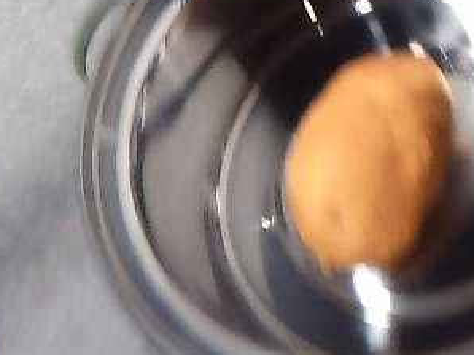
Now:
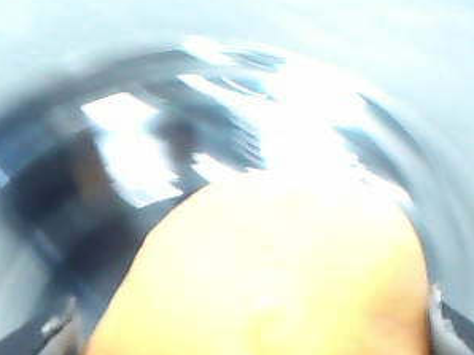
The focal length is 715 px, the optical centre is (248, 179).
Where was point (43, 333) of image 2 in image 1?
on the gripper
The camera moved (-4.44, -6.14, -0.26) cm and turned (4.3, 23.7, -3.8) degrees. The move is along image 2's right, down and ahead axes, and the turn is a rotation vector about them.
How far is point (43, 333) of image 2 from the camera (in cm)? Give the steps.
Match in image 1: it moves with the camera, so can't triangulate
Depth ≈ 12.0 cm
